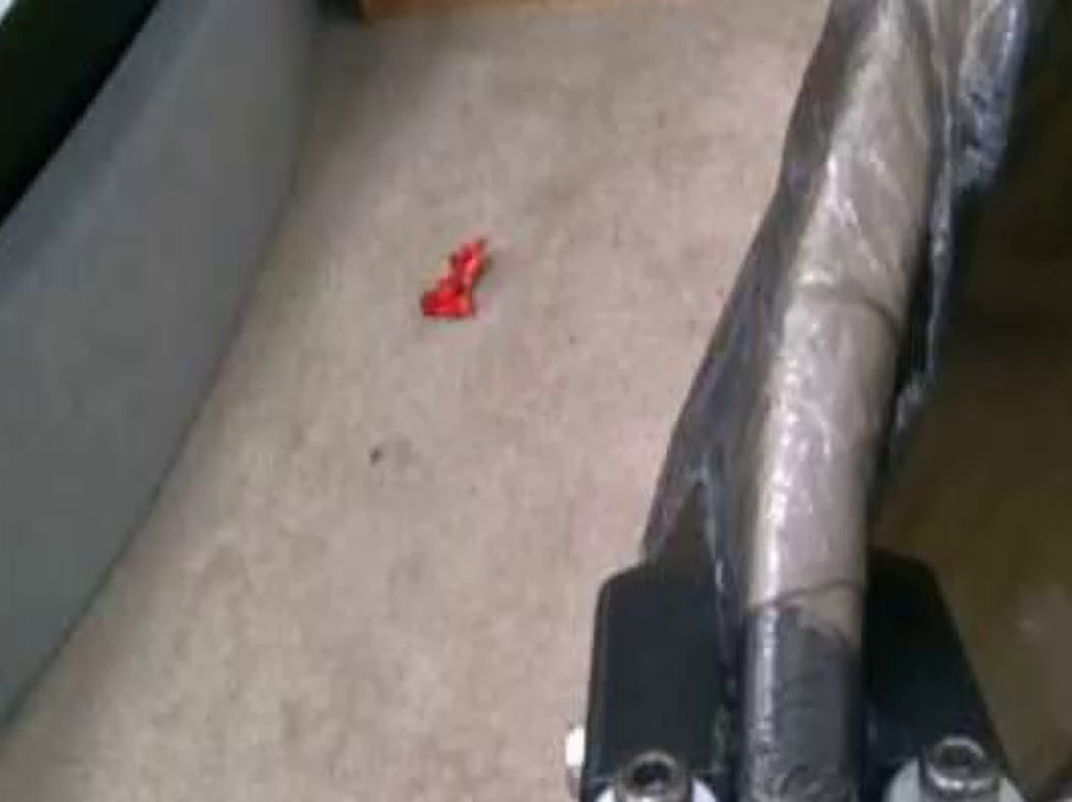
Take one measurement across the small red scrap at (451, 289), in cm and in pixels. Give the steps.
Real size ≈ 6.4 cm
Endpoints: (444, 318), (464, 243)
Size in pixels = √((464 - 444)² + (318 - 243)²) = 78 px
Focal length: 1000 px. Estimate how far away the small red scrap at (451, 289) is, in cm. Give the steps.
Distance from the camera = focal length · real size / size in pixels = 1000 · 6.4 / 78 = 82.1 cm
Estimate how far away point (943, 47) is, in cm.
12.6
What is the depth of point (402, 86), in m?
1.033
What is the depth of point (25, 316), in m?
0.598
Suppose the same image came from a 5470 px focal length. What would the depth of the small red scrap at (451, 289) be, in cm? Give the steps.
Distance from the camera = focal length · real size / size in pixels = 5470 · 6.4 / 78 = 448.8 cm
